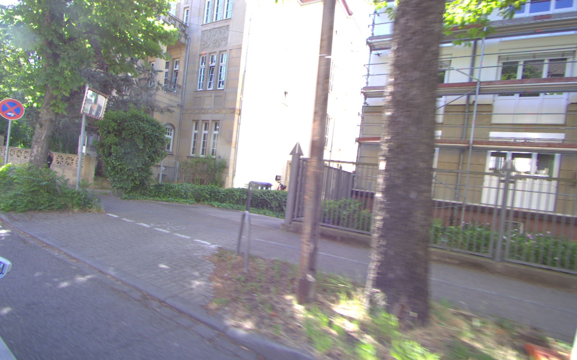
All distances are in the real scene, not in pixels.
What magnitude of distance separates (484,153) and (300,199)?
7.53m

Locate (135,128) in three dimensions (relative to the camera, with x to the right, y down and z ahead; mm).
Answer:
(-5809, -2147, 11123)

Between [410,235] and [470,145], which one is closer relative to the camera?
[410,235]

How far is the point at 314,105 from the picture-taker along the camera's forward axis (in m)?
3.38

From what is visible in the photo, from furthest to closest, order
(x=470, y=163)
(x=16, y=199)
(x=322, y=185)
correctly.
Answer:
(x=470, y=163) → (x=16, y=199) → (x=322, y=185)

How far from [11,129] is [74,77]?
15379 mm

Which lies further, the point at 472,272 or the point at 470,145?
the point at 470,145

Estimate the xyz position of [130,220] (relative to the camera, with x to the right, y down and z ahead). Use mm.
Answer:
(-4091, 809, 7605)

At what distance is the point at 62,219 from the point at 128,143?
4634 mm

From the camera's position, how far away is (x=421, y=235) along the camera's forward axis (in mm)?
2939

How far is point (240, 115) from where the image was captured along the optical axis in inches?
683

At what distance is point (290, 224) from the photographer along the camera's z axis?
833cm

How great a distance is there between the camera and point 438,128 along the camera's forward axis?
3.02m

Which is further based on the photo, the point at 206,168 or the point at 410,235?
the point at 206,168

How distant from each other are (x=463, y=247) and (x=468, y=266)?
0.62 meters

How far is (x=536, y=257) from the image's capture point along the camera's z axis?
6.06 m

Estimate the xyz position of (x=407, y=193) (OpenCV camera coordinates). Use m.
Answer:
(1.18, 0.05, 2.97)

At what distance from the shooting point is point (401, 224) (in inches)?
117

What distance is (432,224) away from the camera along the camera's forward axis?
297 centimetres

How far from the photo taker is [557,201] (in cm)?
1012

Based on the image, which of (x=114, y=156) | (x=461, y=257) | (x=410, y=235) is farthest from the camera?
(x=114, y=156)

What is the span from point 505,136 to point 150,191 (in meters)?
13.9

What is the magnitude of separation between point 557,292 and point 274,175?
17.5 meters
